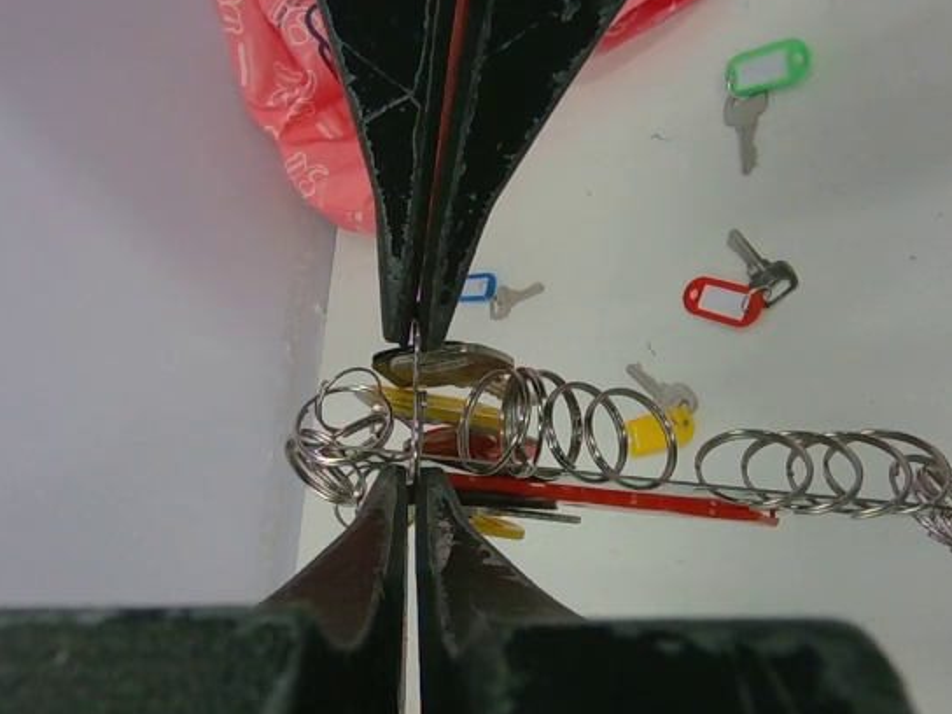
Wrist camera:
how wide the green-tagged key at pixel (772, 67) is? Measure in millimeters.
24 mm
